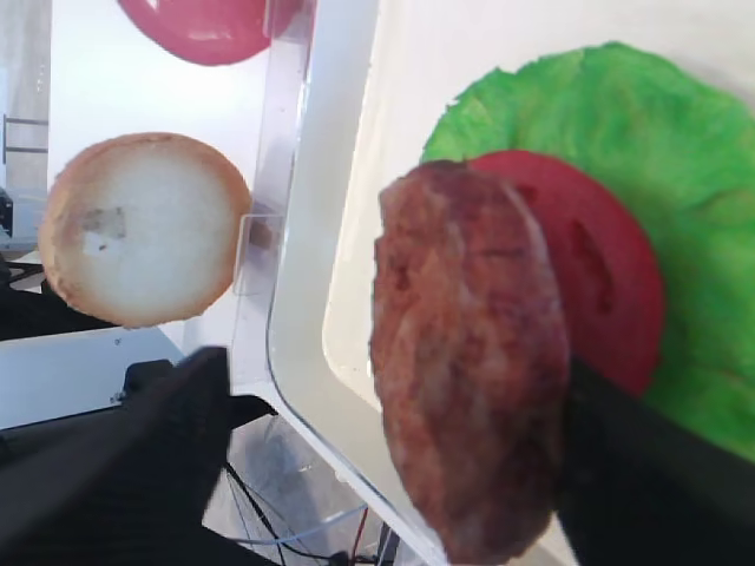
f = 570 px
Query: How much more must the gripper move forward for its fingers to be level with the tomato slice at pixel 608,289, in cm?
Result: 1.8 centimeters
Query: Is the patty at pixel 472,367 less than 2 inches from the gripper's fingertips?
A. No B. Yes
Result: B
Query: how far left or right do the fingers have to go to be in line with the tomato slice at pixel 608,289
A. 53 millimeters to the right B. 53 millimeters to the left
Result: A
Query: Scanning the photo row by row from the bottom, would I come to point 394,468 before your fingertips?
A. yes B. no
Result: A
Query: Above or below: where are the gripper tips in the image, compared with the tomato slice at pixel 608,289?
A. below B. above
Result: A
